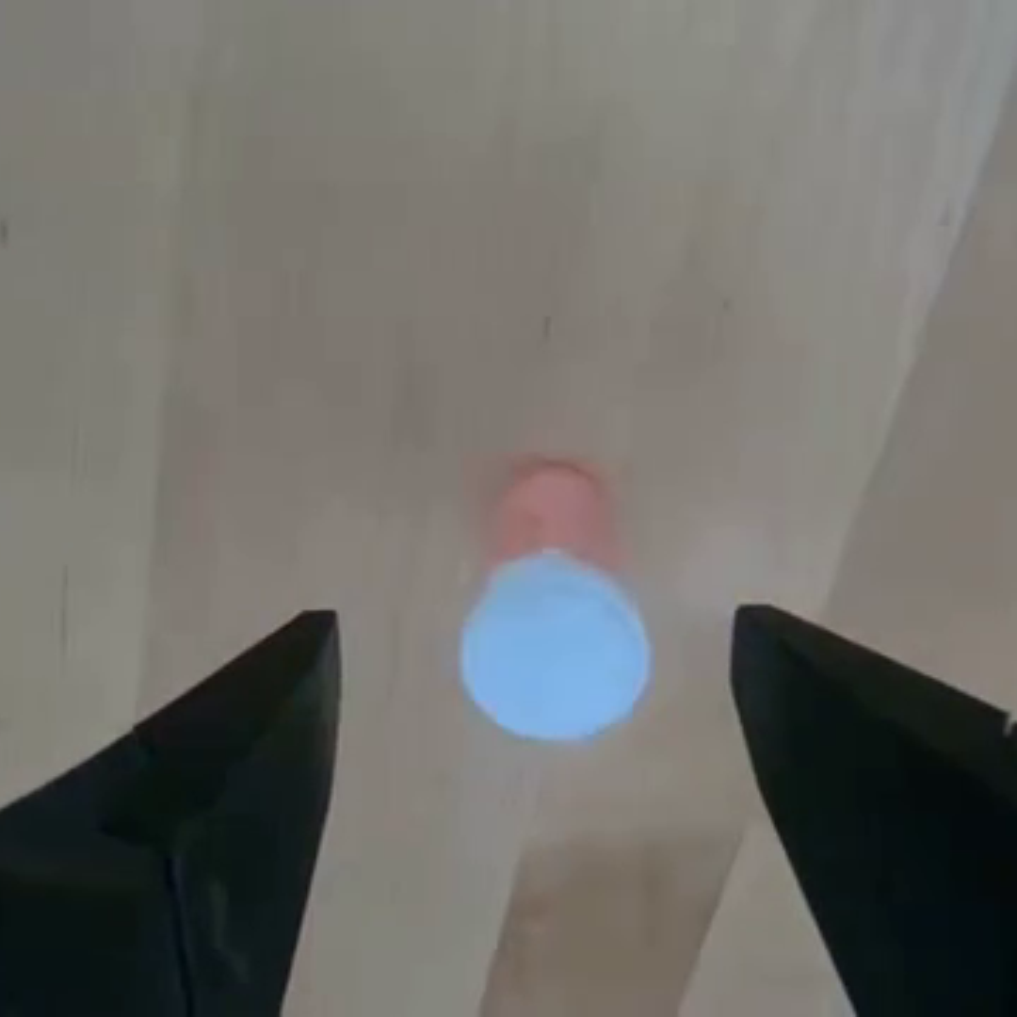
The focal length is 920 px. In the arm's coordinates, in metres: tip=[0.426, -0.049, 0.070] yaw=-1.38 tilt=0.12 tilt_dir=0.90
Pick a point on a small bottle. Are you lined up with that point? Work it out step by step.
Small bottle: at (555, 653)
Spot straight below the gripper: (537, 607)
Offset right in the image ≈ 0.003 m
Offset up in the image ≈ -0.007 m
Image right, in the arm's axes = (cos(yaw), sin(yaw)) = (cos(-1.38), sin(-1.38)) = (0.190, -0.982)
Image up, in the arm's axes = (-sin(yaw), cos(yaw)) = (0.982, 0.190)
Move = offset right * image right + offset up * image up = 0.003 * (0.190, -0.982) + (-0.007) * (0.982, 0.190) = (-0.006, -0.004) m
New position = tip + move = (0.426, -0.049) + (-0.006, -0.004) = (0.420, -0.053) m
Distance to move = sqrt((-0.006)^2 + (-0.004)^2) = 0.007 m
Lined up (within 0.02 m)? 0.007 < 0.02, so yes
